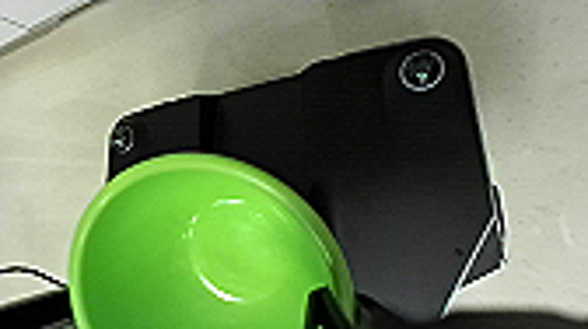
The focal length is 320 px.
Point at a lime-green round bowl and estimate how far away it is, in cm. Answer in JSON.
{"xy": [204, 250], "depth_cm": 17.8}
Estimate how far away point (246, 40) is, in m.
0.85
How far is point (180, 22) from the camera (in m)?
0.94
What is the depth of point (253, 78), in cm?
84.0
